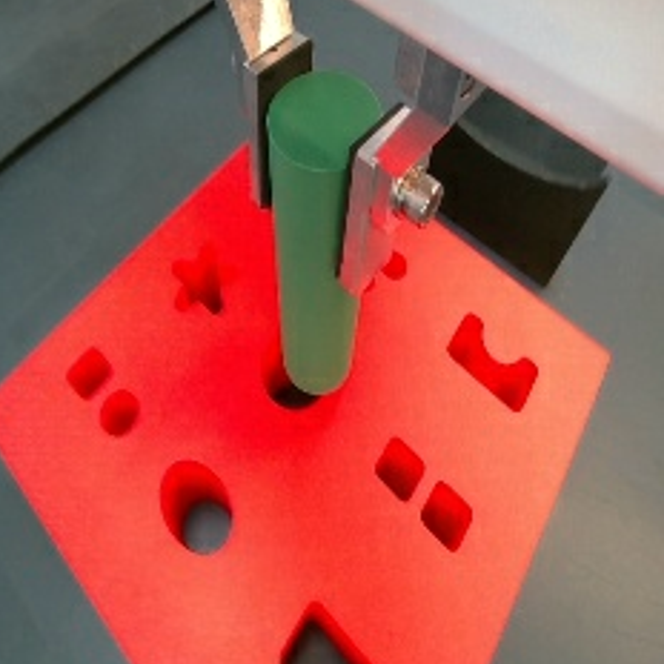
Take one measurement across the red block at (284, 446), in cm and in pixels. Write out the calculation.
Physical span ≈ 24.7 cm
Endpoints: (38, 347), (534, 547)
Span in the image = √((534 − 38)² + (547 − 347)²) = 535 px
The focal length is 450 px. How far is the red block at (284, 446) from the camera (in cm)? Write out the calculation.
Distance = focal length × physical span ÷ span in the image = 450 × 24.7 ÷ 535 = 20.8 cm
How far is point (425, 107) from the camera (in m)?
0.105
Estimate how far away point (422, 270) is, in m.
0.252
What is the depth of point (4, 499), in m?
0.248
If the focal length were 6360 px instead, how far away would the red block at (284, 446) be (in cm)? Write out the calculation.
Distance = focal length × physical span ÷ span in the image = 6360 × 24.7 ÷ 535 = 293.6 cm
